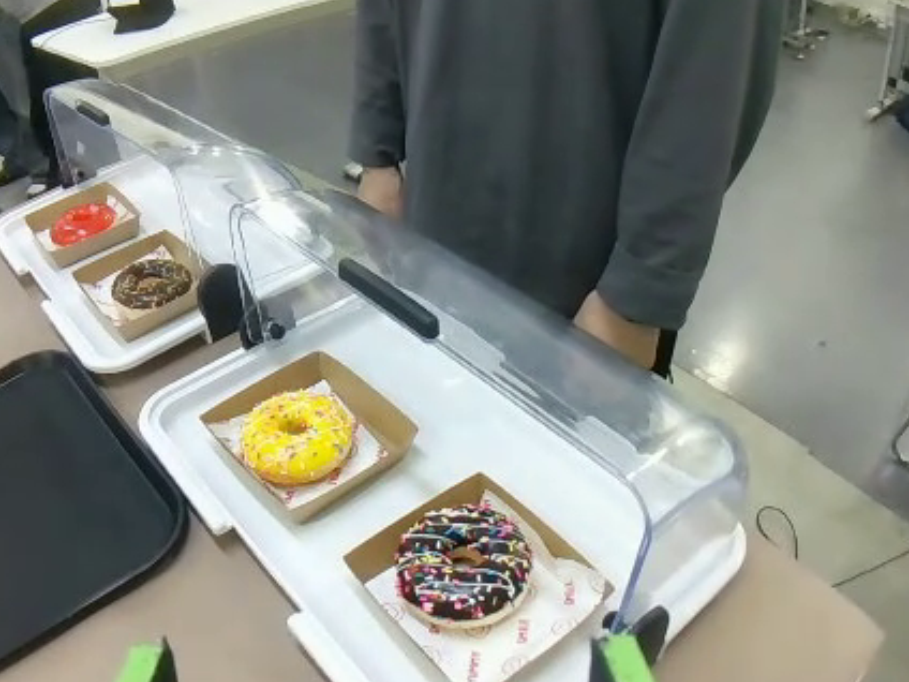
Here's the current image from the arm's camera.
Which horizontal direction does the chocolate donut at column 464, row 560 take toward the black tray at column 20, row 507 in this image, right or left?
left
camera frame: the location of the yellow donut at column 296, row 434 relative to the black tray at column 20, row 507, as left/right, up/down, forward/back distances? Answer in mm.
248 millimeters to the right; 66 millimeters up; 13 millimeters back
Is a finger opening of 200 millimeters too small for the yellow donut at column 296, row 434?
no
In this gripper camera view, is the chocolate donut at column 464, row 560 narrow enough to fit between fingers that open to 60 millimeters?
no
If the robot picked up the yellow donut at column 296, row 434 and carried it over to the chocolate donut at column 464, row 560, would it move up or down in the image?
down
